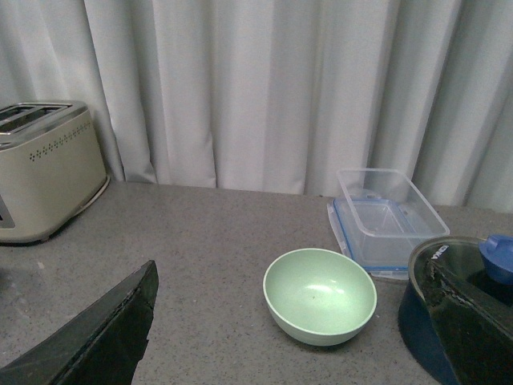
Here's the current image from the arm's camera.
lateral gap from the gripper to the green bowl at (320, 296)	Right 8 cm
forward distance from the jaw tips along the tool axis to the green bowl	23 cm
